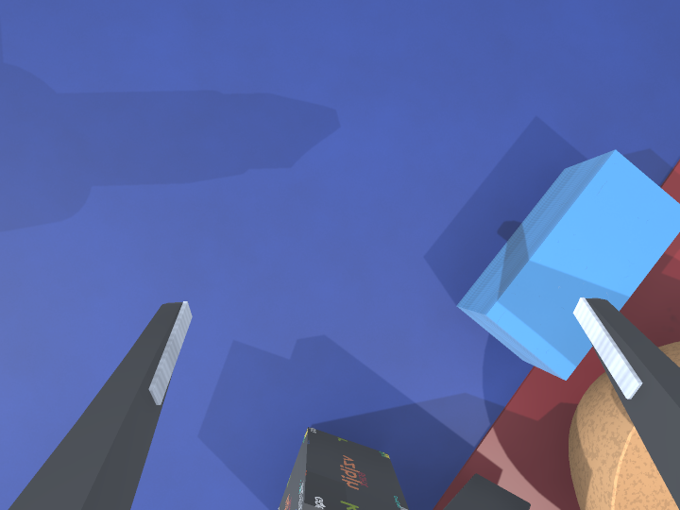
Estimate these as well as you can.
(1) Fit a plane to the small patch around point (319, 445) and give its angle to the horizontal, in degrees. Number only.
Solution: 90
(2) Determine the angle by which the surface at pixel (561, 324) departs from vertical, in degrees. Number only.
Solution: 90
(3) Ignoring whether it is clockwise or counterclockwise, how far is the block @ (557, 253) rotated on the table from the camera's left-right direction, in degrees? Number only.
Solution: 51
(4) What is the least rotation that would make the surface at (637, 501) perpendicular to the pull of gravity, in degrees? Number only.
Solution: 0
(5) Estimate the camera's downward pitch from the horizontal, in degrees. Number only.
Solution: 87
